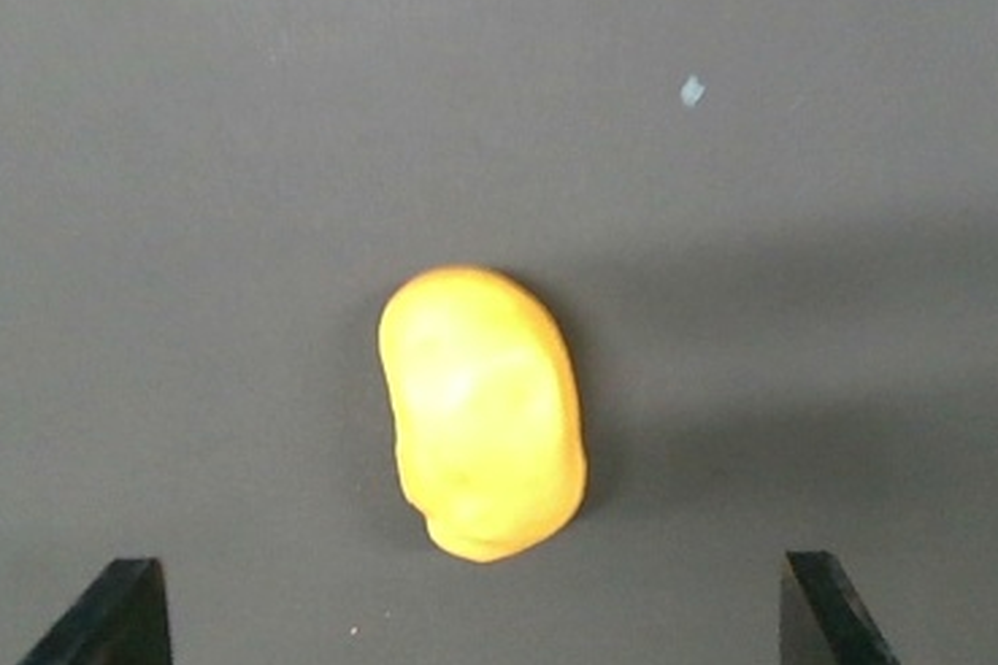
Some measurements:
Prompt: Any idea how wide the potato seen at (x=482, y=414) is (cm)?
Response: About 5.7 cm.

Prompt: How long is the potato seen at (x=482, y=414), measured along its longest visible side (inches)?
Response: About 3.5 in.

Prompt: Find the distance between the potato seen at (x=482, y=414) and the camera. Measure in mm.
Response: About 306 mm.

